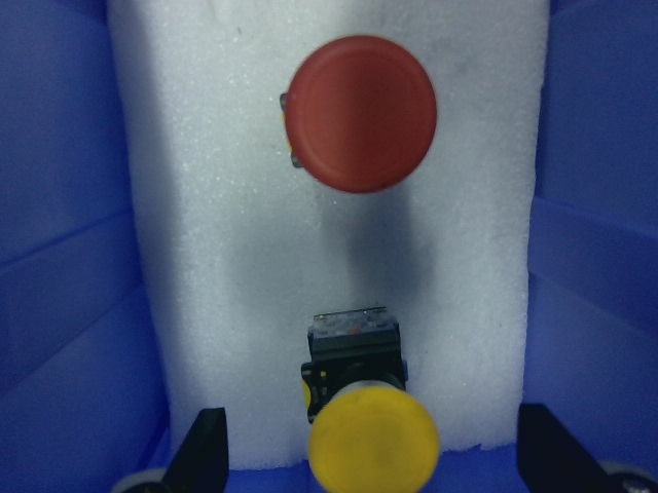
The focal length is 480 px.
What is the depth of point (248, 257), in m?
0.197
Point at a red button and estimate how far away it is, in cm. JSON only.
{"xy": [359, 113], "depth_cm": 11.5}
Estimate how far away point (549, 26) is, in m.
0.187
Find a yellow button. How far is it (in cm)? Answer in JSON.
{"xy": [374, 442], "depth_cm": 13.7}
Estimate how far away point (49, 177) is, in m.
0.140
